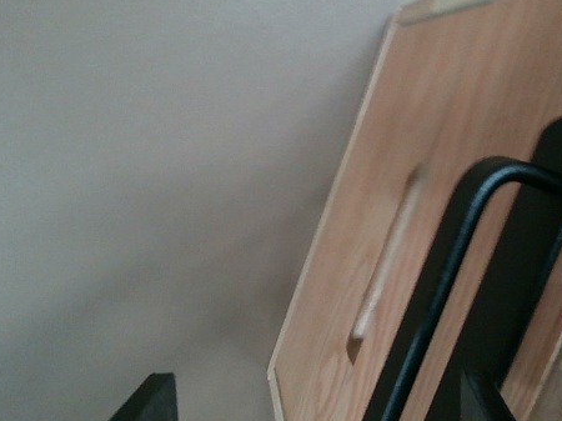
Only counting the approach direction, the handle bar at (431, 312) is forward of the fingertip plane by 0.3 inches.
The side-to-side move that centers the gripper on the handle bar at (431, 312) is 1.6 inches to the right.
